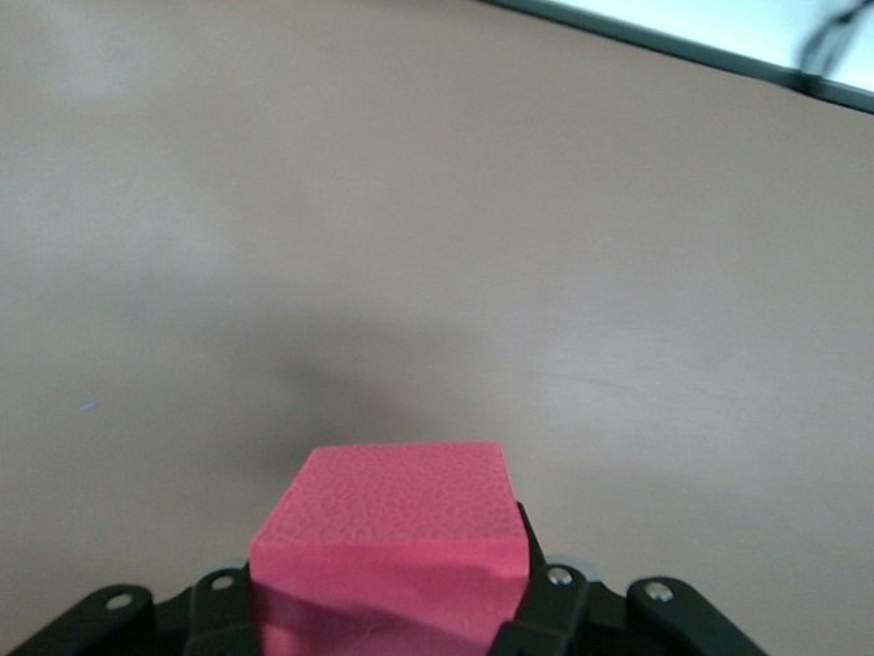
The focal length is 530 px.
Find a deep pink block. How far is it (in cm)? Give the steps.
Pixel: (389, 552)
Endpoints: (250, 548), (527, 548)
Apparent size = 527 − 250 = 277 px
True size ≈ 6.0 cm
Distance from the camera = focal length × true size / apparent size = 530 × 6.0 / 277 = 11.5 cm
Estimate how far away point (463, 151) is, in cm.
34.2
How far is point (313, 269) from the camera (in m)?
0.342
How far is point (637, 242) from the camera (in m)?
0.334
